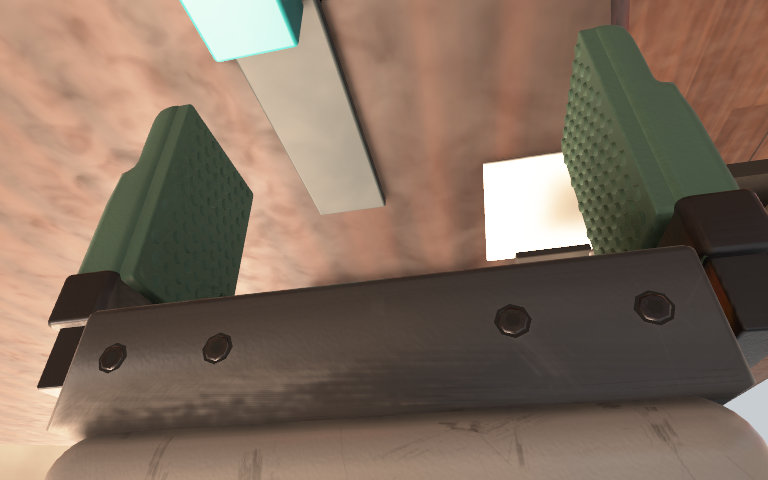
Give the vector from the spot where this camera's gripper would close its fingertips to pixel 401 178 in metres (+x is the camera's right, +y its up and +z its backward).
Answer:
(0.011, 0.011, -0.195)

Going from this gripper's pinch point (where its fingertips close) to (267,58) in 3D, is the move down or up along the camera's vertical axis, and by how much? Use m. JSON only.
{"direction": "up", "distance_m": 0.059}

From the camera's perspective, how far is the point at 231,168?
0.14m

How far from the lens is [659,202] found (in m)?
0.08

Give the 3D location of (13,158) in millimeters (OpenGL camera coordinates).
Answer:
(-239, 53, -300)

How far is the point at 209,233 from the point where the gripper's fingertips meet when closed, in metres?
0.06

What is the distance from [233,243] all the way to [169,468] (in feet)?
0.26

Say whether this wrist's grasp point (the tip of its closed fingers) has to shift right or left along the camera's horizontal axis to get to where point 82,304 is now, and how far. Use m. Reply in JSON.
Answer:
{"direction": "left", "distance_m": 0.057}

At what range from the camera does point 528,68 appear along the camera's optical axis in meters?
0.25

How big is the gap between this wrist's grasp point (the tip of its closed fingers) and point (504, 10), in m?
0.13

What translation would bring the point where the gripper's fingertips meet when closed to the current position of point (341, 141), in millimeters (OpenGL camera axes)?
(-26, 28, -153)

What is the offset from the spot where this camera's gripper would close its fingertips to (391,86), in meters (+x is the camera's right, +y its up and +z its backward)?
(0.003, 0.054, -0.129)

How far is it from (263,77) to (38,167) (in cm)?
18.2

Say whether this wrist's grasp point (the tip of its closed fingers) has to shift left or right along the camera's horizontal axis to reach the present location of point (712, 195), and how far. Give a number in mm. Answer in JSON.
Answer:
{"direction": "right", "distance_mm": 50}

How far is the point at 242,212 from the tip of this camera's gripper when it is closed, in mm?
51

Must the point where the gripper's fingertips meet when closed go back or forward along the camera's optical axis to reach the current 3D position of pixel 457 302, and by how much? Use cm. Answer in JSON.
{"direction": "back", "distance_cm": 6.2}

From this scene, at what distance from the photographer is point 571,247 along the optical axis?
287 mm

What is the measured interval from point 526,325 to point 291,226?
1.055 feet

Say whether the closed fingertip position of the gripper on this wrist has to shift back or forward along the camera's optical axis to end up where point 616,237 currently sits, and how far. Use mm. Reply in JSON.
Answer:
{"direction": "back", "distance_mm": 32}

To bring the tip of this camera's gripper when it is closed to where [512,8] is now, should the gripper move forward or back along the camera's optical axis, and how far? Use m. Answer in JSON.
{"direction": "forward", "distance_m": 0.093}
